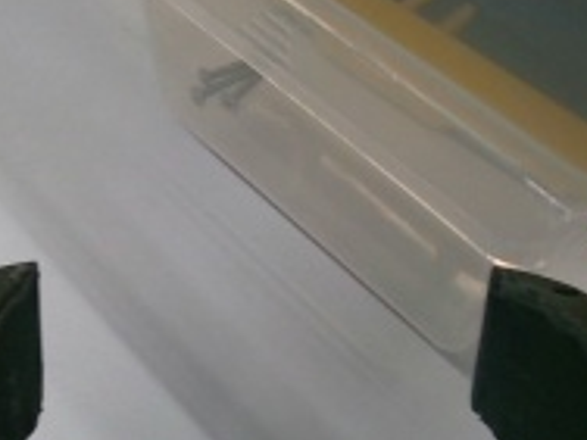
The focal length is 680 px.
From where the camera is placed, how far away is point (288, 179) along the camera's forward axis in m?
0.222

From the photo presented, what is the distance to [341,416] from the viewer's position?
0.610ft

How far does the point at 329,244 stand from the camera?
0.698 feet

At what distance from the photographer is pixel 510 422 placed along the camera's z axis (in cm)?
9.4

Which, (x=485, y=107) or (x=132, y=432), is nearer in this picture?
(x=132, y=432)

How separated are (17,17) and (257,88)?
0.102 meters

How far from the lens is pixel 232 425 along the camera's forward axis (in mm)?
181

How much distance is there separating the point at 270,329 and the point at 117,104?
0.319ft

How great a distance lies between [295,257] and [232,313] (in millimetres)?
27

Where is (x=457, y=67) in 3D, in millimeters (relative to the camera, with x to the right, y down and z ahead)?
(48, -45, 215)

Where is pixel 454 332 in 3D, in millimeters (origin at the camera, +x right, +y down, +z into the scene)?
(45, 32, 202)

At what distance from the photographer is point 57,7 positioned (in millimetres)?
254

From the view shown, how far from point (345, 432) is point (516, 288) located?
3.98 inches

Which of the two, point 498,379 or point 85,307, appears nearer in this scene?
point 498,379

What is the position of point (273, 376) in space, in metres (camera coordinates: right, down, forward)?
(-0.006, 0.044, 0.189)

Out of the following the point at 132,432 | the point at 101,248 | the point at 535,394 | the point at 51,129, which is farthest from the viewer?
the point at 51,129

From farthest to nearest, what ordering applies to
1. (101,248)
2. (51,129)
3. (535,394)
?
(51,129) > (101,248) > (535,394)

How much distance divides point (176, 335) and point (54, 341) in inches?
1.39

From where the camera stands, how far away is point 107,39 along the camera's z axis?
24.8 centimetres

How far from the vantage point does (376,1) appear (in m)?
0.218

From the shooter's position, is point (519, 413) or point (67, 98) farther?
point (67, 98)

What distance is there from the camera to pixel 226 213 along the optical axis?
21.4cm

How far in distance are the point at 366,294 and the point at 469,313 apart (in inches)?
1.15
